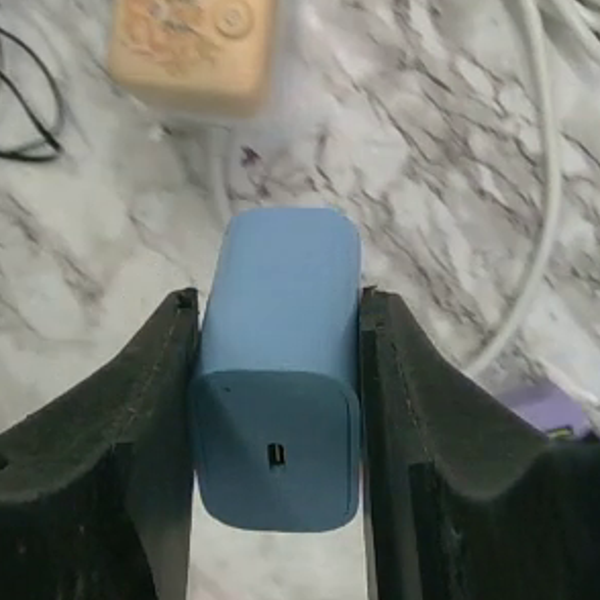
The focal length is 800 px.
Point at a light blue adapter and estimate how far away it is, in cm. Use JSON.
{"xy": [272, 394], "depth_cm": 11.9}
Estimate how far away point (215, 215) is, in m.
0.372
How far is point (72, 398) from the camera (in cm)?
9.3
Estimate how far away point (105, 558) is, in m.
0.061
